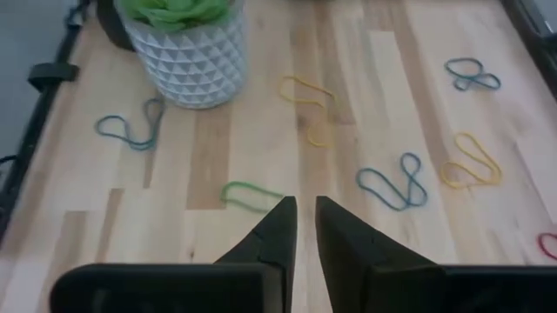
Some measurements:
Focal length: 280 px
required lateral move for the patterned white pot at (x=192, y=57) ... left
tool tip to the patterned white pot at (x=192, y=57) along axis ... 8.6 in
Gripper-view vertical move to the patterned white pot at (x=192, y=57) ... up
